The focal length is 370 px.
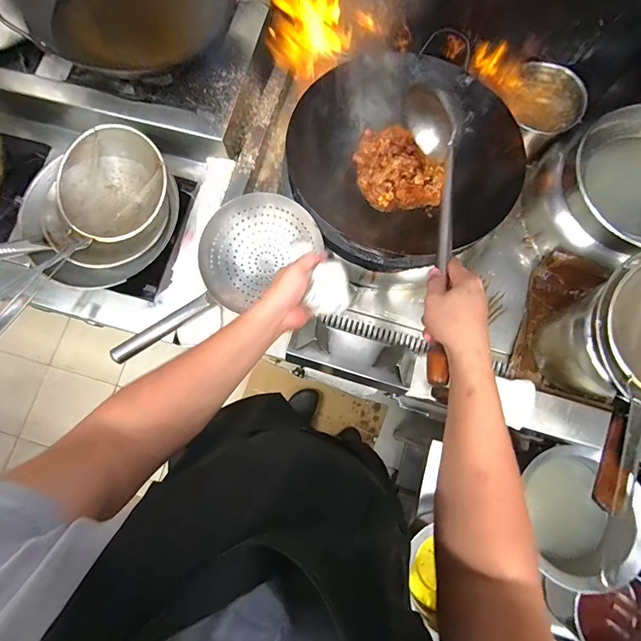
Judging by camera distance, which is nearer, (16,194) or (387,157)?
(387,157)

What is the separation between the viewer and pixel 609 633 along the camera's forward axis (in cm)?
81.0

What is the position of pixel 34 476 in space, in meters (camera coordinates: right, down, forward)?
(-0.239, 0.131, 0.313)

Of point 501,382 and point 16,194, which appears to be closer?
point 501,382

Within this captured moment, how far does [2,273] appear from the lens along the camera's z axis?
2.953 feet

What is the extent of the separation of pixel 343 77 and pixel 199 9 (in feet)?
1.309

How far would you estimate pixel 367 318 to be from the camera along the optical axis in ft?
2.685

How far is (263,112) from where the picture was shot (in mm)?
850

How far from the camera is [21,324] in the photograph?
1436 millimetres

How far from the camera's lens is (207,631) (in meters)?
0.202

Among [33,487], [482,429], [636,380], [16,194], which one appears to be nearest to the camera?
[33,487]

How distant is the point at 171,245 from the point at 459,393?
67.7 cm

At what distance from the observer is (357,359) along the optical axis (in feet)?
2.379

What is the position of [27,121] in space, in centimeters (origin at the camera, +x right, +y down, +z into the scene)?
(-67.5, -45.8, 86.3)

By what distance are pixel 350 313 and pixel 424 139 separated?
36.3 cm

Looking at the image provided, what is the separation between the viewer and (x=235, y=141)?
0.814 meters

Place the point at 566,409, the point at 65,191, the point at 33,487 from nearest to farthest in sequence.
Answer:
the point at 33,487 → the point at 566,409 → the point at 65,191

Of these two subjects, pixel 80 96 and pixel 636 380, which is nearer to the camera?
pixel 636 380

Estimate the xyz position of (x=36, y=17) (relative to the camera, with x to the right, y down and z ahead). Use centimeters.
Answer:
(-54.5, -58.2, 71.9)

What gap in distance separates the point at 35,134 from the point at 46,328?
84.9 cm

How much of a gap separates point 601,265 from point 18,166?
4.259ft

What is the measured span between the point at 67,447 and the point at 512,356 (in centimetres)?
77.3

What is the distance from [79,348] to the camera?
1.492 metres
